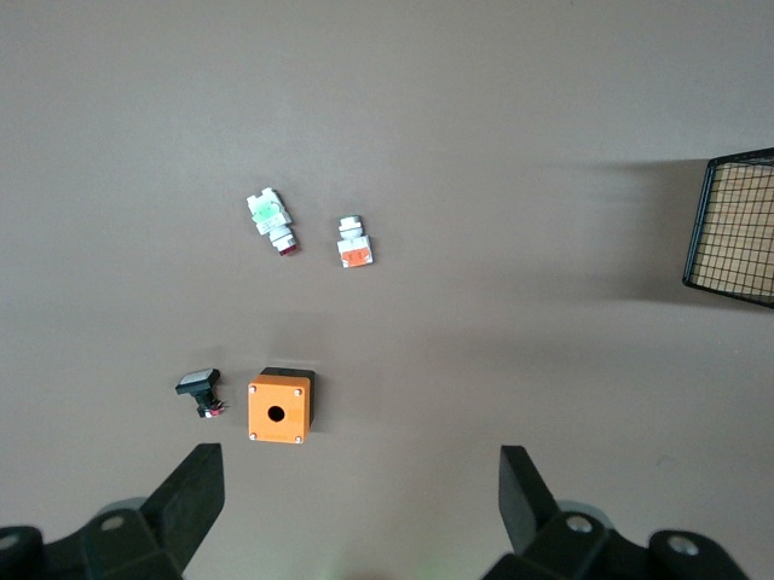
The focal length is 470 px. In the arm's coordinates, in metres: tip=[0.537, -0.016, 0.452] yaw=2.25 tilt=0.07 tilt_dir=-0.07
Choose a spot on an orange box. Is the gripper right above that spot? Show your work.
Orange box: pixel (281, 395)
Where the gripper would land: (399, 293)
Offset right in the image ≈ -0.148 m
Offset up in the image ≈ -0.118 m
Image right, in the arm's axes = (cos(yaw), sin(yaw)) = (cos(2.25), sin(2.25)) = (-0.628, 0.778)
Image up, in the arm's axes = (-sin(yaw), cos(yaw)) = (-0.778, -0.628)
Move = offset right · image right + offset up · image up = -0.148 · (-0.628, 0.778) + (-0.118) · (-0.778, -0.628) = (0.185, -0.041) m
Goal = tip + move = (0.537, -0.016) + (0.185, -0.041) = (0.722, -0.057) m
Distance to move = √(0.185² + (-0.041)²) = 0.189 m
Lined up (within 0.02 m)? 0.189 ≥ 0.02, so no
